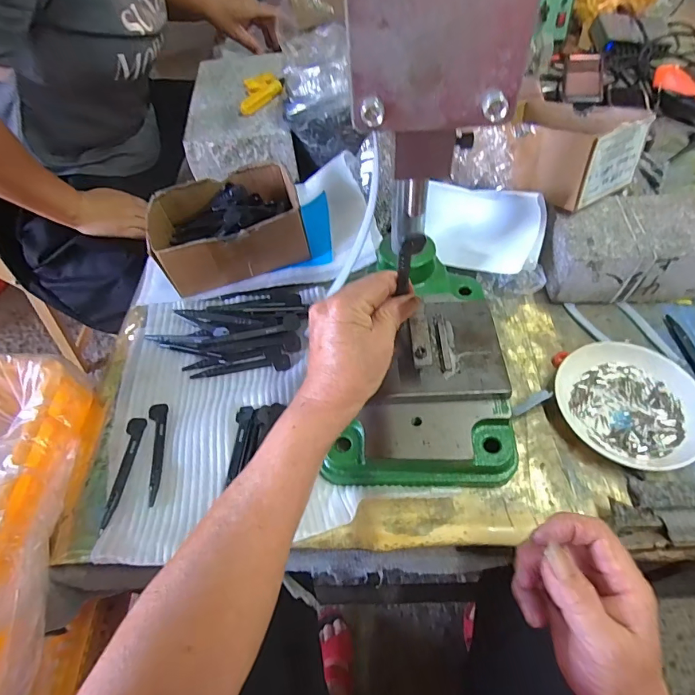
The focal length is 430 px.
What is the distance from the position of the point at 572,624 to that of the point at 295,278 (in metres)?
0.382

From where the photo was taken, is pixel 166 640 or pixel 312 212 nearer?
pixel 166 640

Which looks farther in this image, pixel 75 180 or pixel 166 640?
pixel 75 180

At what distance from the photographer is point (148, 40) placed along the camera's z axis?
57.5cm

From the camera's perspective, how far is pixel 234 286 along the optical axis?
0.491m

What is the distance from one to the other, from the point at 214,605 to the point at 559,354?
356 mm

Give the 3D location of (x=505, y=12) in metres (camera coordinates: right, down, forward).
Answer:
(0.062, -0.132, 0.170)

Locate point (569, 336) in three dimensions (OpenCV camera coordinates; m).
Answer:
(0.222, -0.011, 0.434)

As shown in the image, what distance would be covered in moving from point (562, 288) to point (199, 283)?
1.258ft

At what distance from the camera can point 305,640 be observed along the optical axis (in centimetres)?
42.6

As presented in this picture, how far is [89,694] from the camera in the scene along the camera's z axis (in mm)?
207

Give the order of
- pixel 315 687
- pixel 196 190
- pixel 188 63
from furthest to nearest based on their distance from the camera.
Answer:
pixel 188 63, pixel 196 190, pixel 315 687

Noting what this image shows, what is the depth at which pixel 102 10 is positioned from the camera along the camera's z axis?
0.495m

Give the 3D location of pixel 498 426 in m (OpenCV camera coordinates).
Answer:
(0.121, 0.063, 0.348)

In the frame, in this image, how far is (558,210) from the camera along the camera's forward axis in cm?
45.2

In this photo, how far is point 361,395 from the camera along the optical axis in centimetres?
29.4

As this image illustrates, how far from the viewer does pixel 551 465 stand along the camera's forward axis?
1.170 feet

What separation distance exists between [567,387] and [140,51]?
65.7cm

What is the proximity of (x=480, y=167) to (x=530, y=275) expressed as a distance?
0.134 m

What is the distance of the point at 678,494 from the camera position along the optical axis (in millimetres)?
327

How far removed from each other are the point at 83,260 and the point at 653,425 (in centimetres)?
74.1

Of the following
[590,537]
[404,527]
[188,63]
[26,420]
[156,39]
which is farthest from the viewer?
[188,63]

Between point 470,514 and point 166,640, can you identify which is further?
point 470,514
